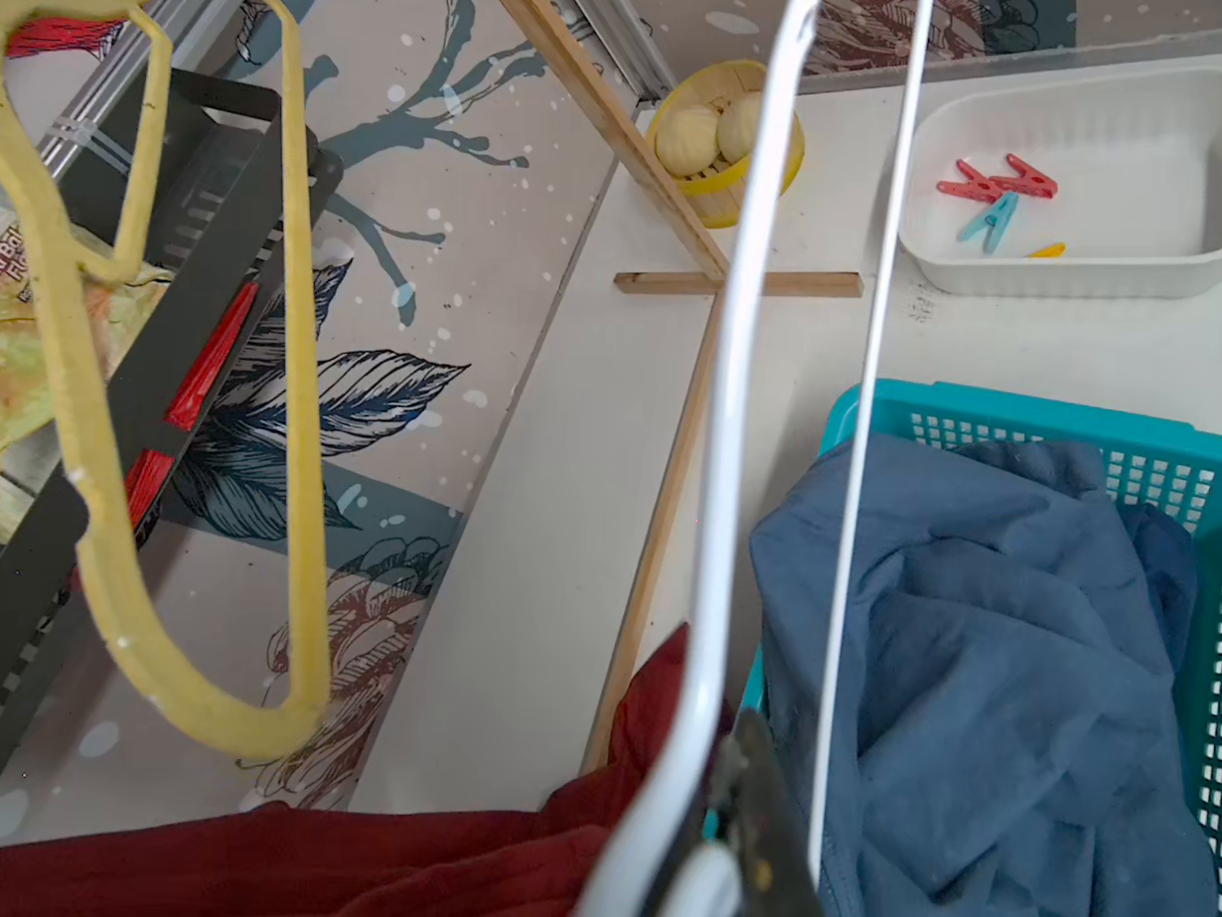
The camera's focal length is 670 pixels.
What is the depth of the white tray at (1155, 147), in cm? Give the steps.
Actual size ≈ 17.0 cm
Edge pixels: (1085, 82), (1085, 296)
Apparent size = 296 - 82 = 214 px
Depth = focal length × actual size / apparent size = 670 × 17.0 / 214 = 53.2 cm
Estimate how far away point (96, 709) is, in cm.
50.4
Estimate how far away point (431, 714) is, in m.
0.62
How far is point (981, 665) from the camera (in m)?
0.32
